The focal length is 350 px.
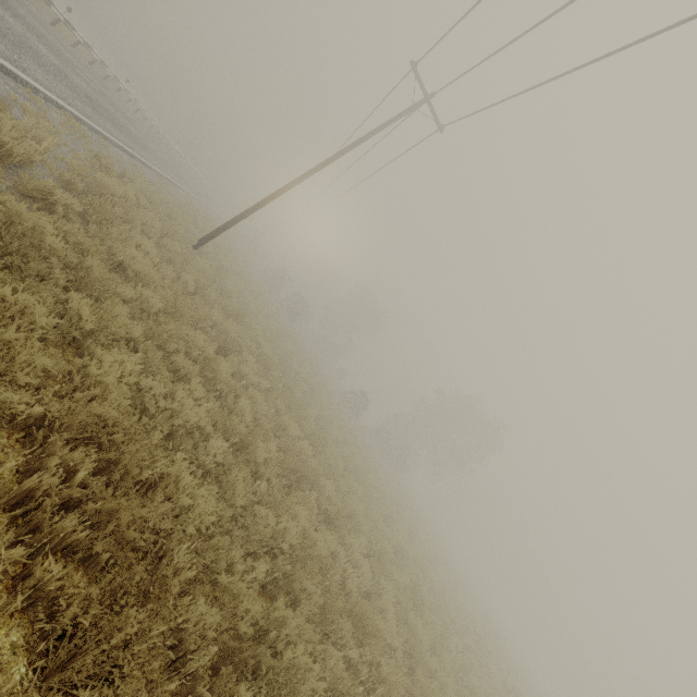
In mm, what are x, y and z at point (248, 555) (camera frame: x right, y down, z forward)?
(-1479, 3079, 5172)

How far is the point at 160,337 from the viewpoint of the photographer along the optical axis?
6.22 m

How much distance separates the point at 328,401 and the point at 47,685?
2220cm

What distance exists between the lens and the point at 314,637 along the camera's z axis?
4340mm

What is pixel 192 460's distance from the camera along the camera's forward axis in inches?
194

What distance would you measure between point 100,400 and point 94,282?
7.87ft

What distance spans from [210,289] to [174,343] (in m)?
6.41

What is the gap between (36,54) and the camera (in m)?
10.4

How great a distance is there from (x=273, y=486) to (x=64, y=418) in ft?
14.0

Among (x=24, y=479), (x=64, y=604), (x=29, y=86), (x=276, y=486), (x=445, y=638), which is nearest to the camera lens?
(x=64, y=604)

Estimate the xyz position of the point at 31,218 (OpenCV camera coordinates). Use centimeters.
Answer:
(-397, -163, 436)

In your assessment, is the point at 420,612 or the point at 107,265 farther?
the point at 420,612

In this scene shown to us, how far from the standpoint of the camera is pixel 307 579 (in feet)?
18.0

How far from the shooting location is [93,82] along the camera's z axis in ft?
55.4

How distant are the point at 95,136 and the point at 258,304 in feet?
38.1

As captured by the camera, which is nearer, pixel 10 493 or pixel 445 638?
pixel 10 493

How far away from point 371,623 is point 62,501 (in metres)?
6.20

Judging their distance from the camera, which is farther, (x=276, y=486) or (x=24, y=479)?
(x=276, y=486)

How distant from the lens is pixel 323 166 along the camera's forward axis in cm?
1466

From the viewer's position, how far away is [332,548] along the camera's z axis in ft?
23.1

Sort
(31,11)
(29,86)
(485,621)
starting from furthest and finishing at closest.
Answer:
(485,621) → (31,11) → (29,86)

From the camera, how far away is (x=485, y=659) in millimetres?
15492
